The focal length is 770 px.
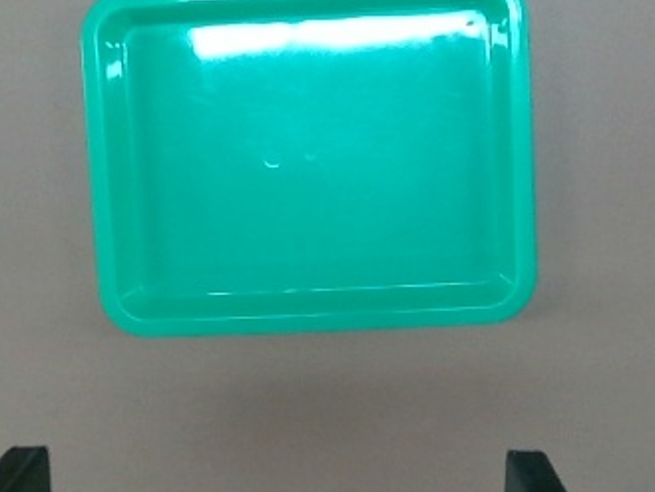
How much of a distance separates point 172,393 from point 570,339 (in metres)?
0.321

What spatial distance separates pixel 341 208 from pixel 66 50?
0.249 meters

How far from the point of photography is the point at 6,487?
13.5 centimetres

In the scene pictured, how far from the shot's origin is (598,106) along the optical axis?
0.585m

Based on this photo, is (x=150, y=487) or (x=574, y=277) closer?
(x=574, y=277)

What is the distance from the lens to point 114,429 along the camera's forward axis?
0.644m

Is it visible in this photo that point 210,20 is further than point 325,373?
No

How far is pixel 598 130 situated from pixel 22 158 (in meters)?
0.453

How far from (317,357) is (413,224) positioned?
0.131 meters

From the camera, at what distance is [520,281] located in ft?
1.917

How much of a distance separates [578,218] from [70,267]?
0.404 m

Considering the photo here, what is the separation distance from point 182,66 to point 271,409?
0.282 meters

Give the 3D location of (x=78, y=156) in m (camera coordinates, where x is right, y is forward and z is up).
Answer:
(-0.198, 0.608, 0.072)

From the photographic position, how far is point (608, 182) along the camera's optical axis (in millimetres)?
594

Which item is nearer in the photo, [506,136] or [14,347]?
[506,136]

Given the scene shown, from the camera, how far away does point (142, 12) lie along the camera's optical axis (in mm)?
570

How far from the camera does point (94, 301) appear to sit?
0.627 meters

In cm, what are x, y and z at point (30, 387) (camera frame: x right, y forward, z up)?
(-24.2, 64.1, -11.4)

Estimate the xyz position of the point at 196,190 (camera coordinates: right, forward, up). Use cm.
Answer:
(-10.4, 60.8, 4.5)

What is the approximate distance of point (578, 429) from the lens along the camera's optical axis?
627 mm

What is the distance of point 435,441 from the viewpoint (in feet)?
2.079
